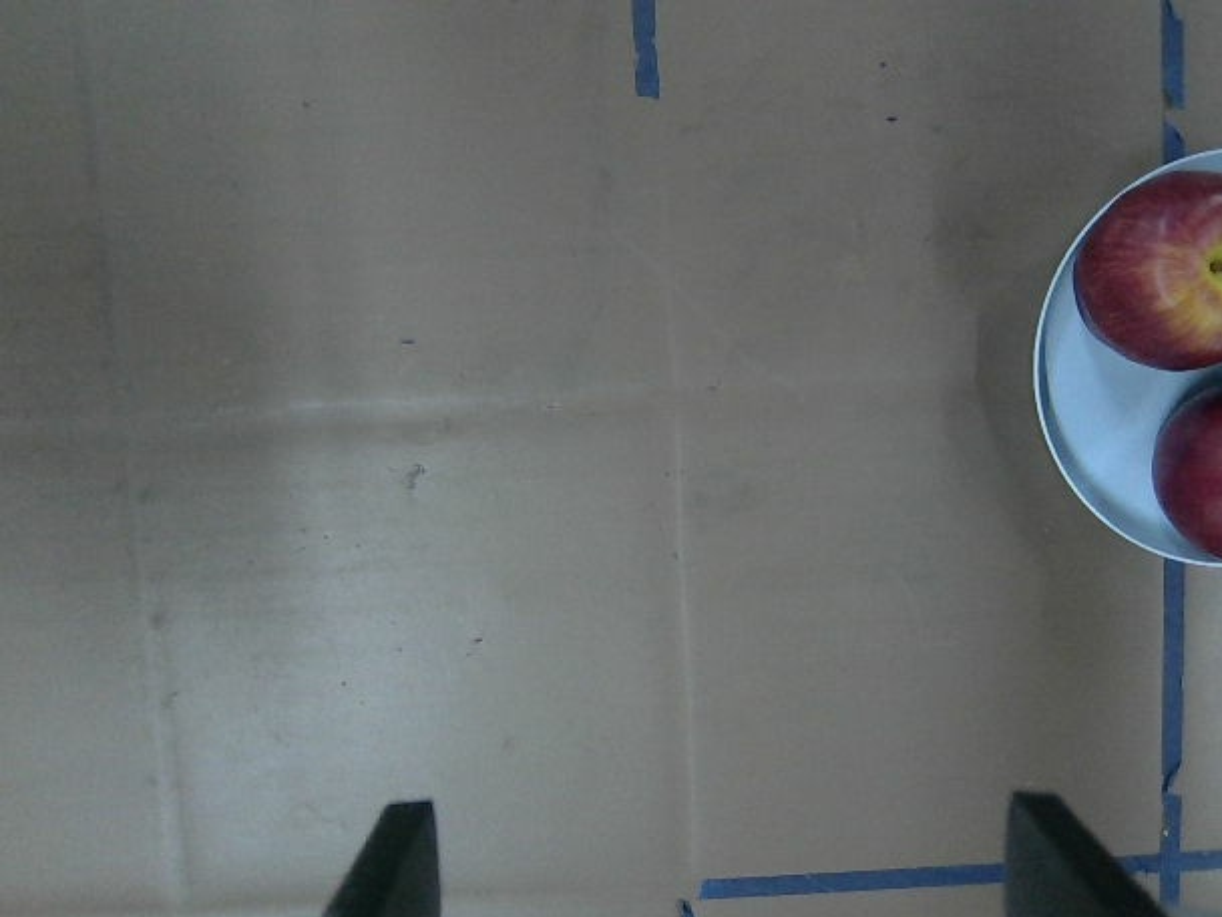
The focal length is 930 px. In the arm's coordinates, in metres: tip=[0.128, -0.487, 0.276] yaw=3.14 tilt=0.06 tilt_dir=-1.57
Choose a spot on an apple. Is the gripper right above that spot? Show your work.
Apple: at (1180, 266)
Where the gripper would land: (676, 587)
Offset right in the image ≈ 0.191 m
Offset up in the image ≈ 0.131 m
Image right, in the arm's axes = (cos(yaw), sin(yaw)) = (cos(3.14), sin(3.14)) = (-1.000, 0.002)
Image up, in the arm's axes = (-sin(yaw), cos(yaw)) = (-0.002, -1.000)
Move = offset right × image right + offset up × image up = 0.191 × (-1.000, 0.002) + 0.131 × (-0.002, -1.000) = (-0.191, -0.131) m
Target = tip + move = (0.128, -0.487) + (-0.191, -0.131) = (-0.063, -0.618) m
Distance to move = √((-0.191)² + (-0.131)²) = 0.232 m
Lined up (within 0.02 m)? 0.232 ≥ 0.02, so no
